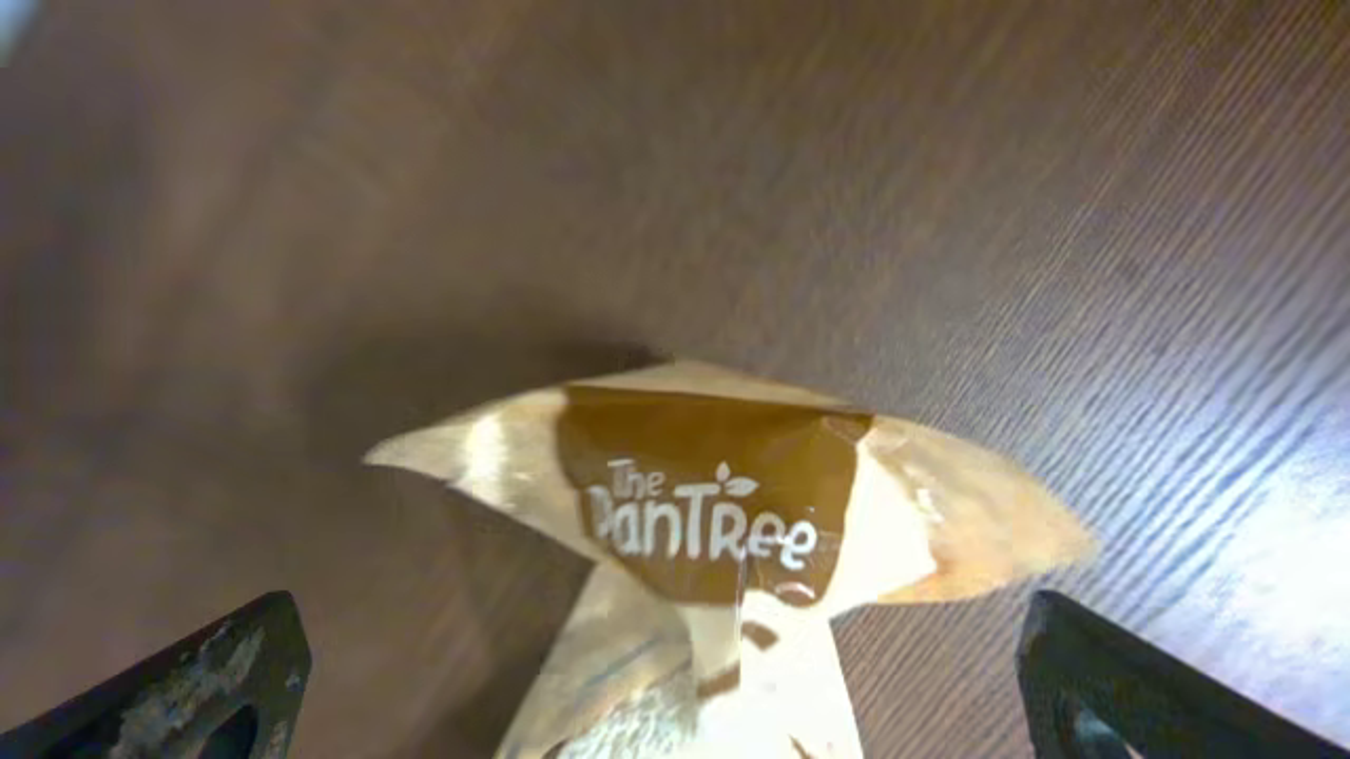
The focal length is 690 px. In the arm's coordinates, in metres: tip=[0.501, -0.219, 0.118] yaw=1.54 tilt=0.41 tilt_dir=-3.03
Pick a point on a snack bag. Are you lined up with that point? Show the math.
Snack bag: pixel (766, 507)
Going straight down, the gripper lands at: (683, 537)
Gap right in the picture ≈ 0.018 m
Gap up in the picture ≈ 0.007 m
Picture right, in the arm's axes = (cos(yaw), sin(yaw)) = (cos(1.54), sin(1.54)) = (0.031, 1.000)
Picture up, in the arm's axes = (-sin(yaw), cos(yaw)) = (-1.000, 0.031)
Move = gap right × picture right + gap up × picture up = 0.018 × (0.031, 1.000) + 0.007 × (-1.000, 0.031) = (-0.006, 0.018) m
New position = tip + move = (0.501, -0.219) + (-0.006, 0.018) = (0.495, -0.201) m
Length of the move = √((-0.006)² + 0.018²) = 0.019 m
Lined up (within 0.02 m)? 0.019 < 0.02, so yes
